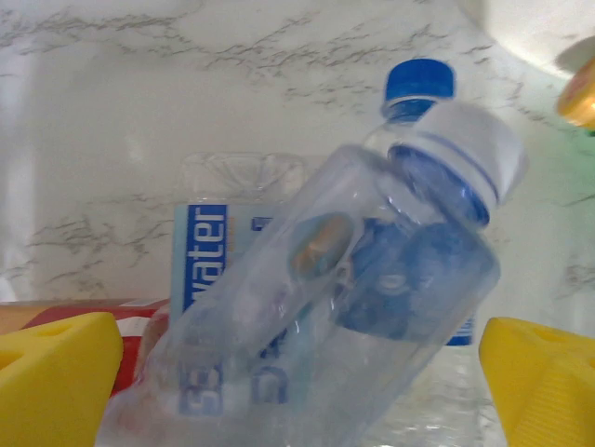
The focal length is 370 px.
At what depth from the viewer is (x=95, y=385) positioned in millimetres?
85

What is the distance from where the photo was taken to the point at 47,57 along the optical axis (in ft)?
0.681

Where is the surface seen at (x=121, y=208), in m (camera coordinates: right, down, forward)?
(-0.095, -0.007, 0.197)

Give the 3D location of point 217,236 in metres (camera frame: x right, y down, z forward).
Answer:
(-0.029, 0.005, 0.133)

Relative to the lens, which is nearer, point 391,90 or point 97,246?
point 391,90

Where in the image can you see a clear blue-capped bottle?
(372, 279)

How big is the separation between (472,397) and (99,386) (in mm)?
166

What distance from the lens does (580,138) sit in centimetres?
18.1

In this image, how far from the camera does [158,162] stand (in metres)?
0.197

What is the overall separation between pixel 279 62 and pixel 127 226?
121mm

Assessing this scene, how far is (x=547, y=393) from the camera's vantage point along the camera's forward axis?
0.070 meters

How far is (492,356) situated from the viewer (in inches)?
3.53

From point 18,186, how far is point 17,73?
0.067m

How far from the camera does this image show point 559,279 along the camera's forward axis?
17.6 centimetres

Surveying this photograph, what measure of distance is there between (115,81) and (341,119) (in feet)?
0.422

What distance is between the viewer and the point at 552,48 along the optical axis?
0.551 feet

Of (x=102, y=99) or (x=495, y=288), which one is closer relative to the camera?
(x=495, y=288)
